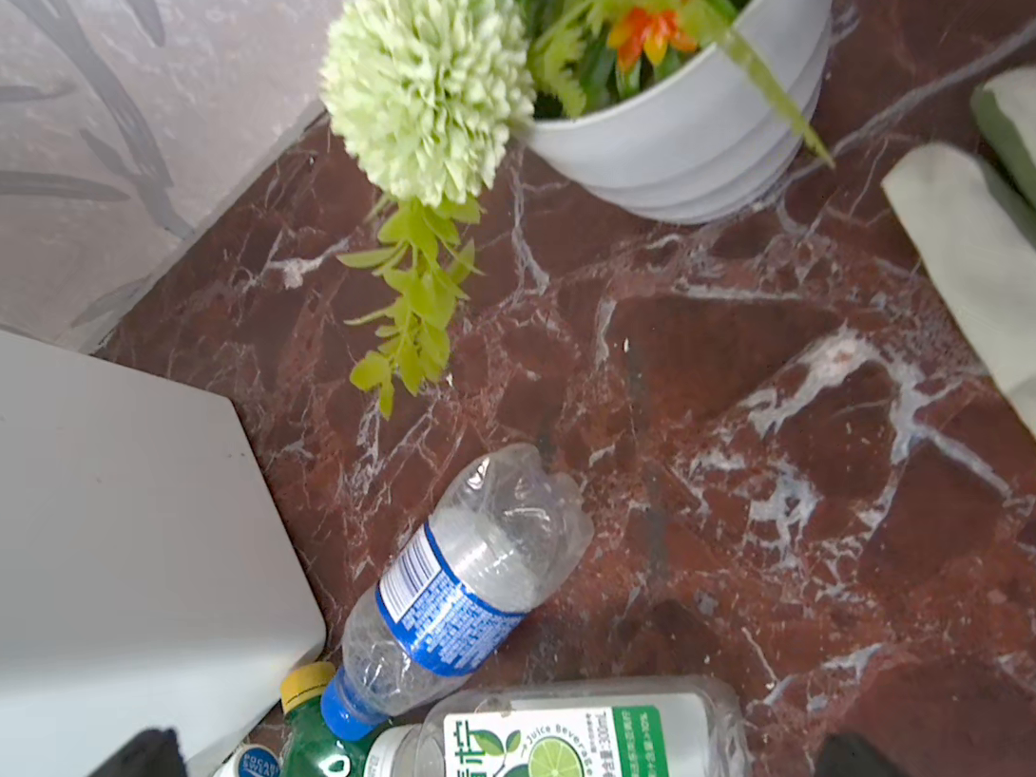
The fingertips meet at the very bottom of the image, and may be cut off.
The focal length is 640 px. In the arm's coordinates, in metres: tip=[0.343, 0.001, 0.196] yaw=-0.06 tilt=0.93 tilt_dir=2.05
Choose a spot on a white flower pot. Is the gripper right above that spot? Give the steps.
White flower pot: pixel (686, 149)
Going straight down, the gripper lands at: (762, 661)
Error right in the picture ~ 0.013 m (measured in the arm's xy plane; from this camera angle, the point appears left of the landing spot)
Error up in the picture ~ 0.154 m
Picture right, in the arm's axes = (cos(yaw), sin(yaw)) = (cos(-0.06), sin(-0.06)) = (0.998, -0.060)
Picture up, in the arm's axes = (-sin(yaw), cos(yaw)) = (0.060, 0.998)
Move = error right * picture right + error up * picture up = 0.013 * (0.998, -0.060) + 0.154 * (0.060, 0.998) = (0.022, 0.153) m
Goal = tip + move = (0.343, 0.001) + (0.022, 0.153) = (0.365, 0.154) m
Length of the move = sqrt(0.022**2 + 0.153**2) = 0.155 m
Lined up (within 0.02 m)? 0.155 >= 0.02, so no
